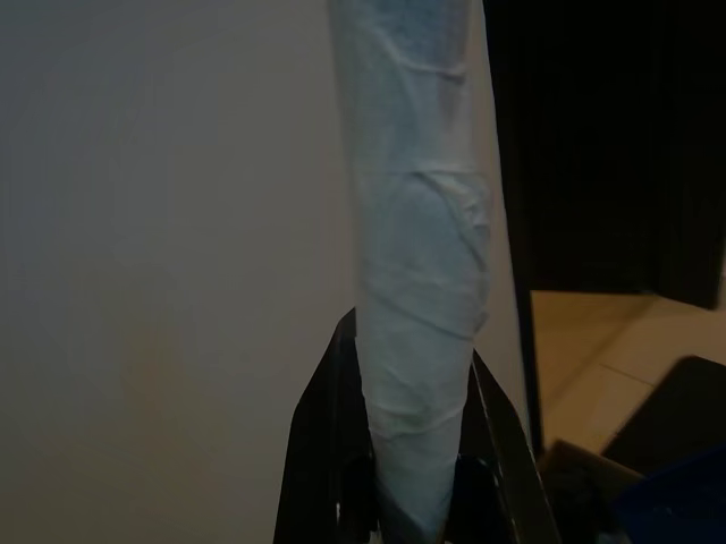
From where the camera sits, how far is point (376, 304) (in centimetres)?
6.0

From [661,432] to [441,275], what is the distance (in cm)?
104.4

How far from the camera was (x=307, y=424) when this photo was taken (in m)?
0.07

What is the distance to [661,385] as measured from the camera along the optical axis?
97.8cm

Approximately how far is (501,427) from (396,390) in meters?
0.02

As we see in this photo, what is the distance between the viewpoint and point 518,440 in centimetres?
6.8

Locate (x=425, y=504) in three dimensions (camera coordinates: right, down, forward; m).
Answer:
(0.008, 0.033, 0.065)

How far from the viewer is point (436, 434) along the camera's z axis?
62mm

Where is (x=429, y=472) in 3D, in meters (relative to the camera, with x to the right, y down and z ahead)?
(0.008, 0.028, 0.064)

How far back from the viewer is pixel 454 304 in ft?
0.19

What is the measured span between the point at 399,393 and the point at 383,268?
1.7 cm

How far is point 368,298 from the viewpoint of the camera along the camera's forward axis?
0.06 metres

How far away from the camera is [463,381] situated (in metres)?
0.06

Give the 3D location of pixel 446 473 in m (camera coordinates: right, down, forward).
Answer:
(0.011, 0.029, 0.065)

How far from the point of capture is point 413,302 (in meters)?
0.06

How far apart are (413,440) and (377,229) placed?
29mm

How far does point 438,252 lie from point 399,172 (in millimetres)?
11
